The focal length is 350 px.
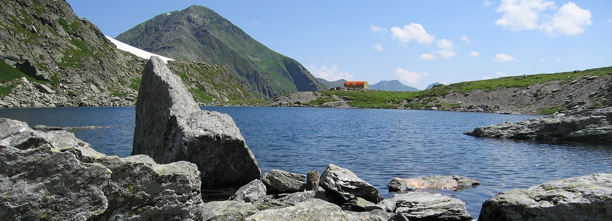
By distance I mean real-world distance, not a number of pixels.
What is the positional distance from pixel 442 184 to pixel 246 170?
11.5 meters

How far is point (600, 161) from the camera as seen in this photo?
29.6 m

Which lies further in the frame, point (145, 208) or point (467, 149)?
point (467, 149)

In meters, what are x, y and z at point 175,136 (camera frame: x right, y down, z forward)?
(-6.47, 1.27, 17.28)

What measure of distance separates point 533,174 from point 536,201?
16151 millimetres

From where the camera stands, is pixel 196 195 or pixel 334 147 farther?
pixel 334 147

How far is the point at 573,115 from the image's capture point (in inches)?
1810

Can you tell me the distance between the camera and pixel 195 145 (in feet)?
54.1

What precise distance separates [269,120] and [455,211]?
67.6 metres

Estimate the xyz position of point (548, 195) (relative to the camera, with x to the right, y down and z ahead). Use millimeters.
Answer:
(7716, 2707, 11047)

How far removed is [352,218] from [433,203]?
6.62 meters

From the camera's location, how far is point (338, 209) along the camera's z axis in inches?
372

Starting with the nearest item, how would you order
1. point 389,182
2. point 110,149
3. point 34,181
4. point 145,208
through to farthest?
point 34,181 → point 145,208 → point 389,182 → point 110,149

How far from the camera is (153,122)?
21.1 meters

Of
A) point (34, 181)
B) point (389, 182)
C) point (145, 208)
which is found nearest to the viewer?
point (34, 181)

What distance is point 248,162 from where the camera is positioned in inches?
752

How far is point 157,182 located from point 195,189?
1290mm

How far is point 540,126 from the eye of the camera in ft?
155

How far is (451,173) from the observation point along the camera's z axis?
24.9 metres

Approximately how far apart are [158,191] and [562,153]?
38.1 m

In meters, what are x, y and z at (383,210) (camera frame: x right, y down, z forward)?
(3.20, 4.10, 14.28)

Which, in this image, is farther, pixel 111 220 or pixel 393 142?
pixel 393 142

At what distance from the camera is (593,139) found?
4125 cm
